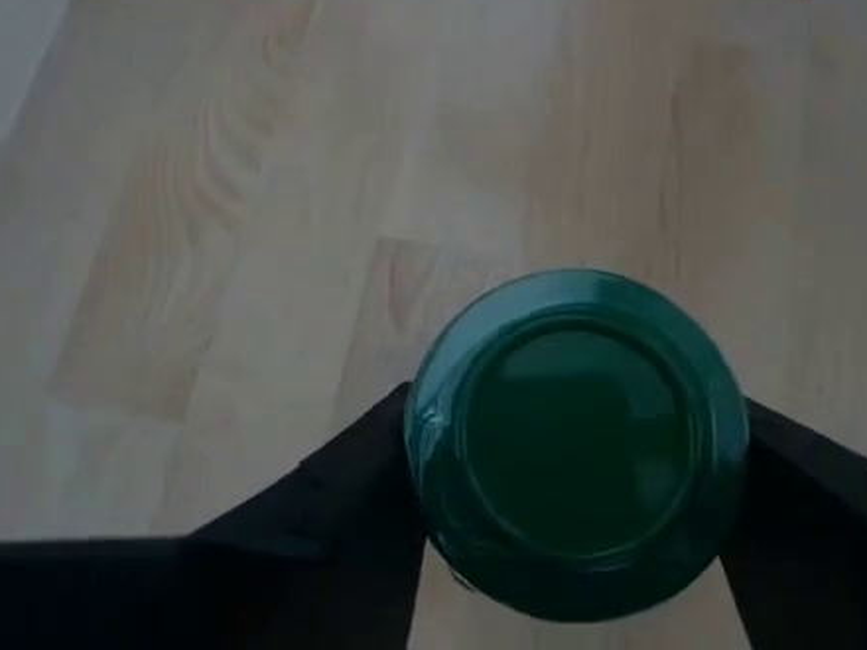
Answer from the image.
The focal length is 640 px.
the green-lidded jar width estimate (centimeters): 4
